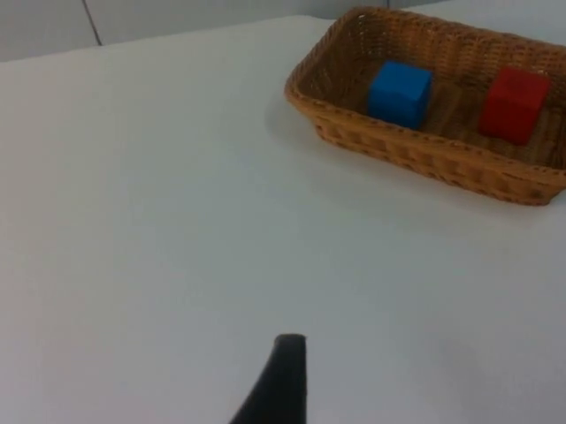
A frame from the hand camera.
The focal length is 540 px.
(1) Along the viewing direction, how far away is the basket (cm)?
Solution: 51.2 centimeters.
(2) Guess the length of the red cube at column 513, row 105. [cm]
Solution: About 6.8 centimeters, I think.
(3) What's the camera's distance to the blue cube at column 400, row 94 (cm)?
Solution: The blue cube at column 400, row 94 sits about 52.6 centimeters away.
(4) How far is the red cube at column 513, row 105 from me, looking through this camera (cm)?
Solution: I'd say 51.3 centimeters.
